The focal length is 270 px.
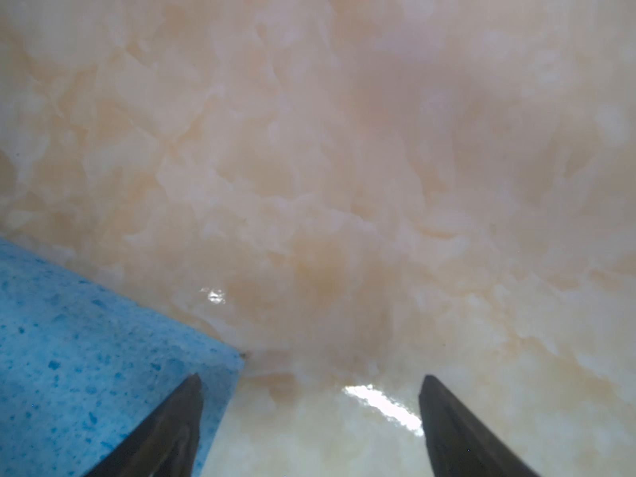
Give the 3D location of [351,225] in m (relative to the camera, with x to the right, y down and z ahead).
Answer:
(0.014, -0.005, 0.111)

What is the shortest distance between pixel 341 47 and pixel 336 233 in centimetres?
6.8

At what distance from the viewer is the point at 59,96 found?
0.10 meters

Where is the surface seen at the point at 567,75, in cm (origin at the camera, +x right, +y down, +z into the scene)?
(10.0, -6.1, 11.0)

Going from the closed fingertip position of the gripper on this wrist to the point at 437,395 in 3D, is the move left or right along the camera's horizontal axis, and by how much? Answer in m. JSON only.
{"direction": "right", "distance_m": 0.041}

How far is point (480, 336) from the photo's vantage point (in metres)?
0.12

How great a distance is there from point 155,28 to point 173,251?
82 millimetres

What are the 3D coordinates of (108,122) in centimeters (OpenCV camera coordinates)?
(-8.4, -4.3, 10.3)

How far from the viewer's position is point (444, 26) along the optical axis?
0.11 m

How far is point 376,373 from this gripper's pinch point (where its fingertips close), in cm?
3.4

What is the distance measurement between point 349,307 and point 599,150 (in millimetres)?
119

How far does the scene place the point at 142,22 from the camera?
0.333ft

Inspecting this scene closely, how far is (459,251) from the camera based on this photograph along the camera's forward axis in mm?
113

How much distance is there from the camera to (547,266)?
0.12 meters

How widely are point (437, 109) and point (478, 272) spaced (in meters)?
0.07

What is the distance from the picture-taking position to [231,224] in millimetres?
108

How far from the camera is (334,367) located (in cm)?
11.5

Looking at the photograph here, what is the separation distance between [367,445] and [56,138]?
17.6 centimetres

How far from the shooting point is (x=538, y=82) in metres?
0.11

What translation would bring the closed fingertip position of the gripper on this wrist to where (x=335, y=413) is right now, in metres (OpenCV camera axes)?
(0.010, 0.021, 0.021)

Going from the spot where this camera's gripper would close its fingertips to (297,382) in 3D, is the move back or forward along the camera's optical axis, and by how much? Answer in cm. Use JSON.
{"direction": "forward", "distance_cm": 1.9}

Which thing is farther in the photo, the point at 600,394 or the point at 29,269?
the point at 600,394

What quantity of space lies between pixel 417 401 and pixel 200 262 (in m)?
0.11

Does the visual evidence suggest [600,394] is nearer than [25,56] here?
No
